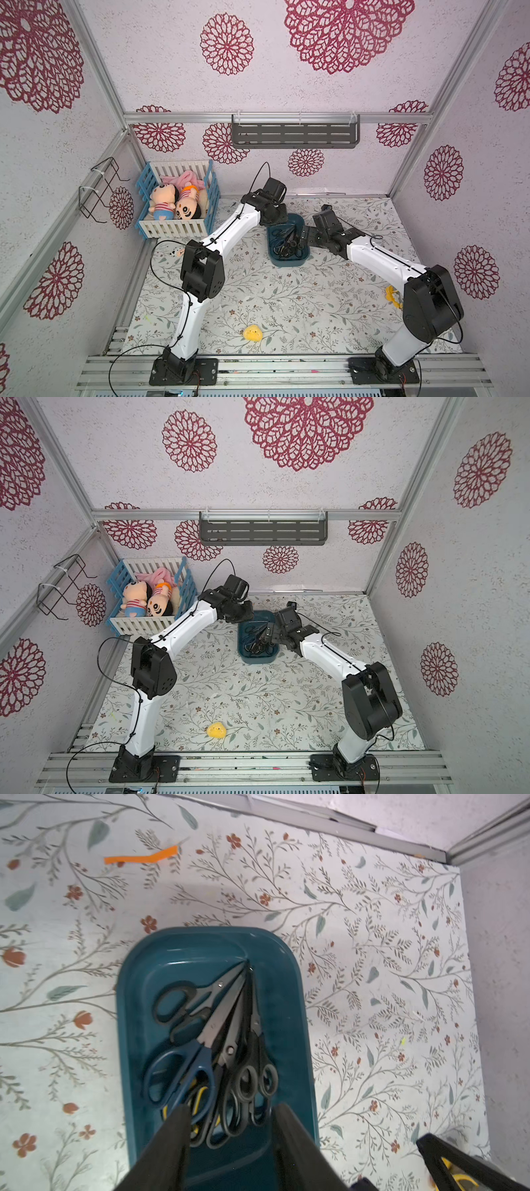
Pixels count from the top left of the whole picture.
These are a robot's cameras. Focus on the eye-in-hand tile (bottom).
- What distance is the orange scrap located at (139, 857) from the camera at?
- About 8.0 in.
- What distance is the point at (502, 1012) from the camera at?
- About 18.9 in.
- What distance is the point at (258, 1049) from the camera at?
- About 9.8 in.
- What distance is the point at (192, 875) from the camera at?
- About 8.9 in.
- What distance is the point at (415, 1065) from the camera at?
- About 14.4 in.
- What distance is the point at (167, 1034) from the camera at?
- About 8.3 in.
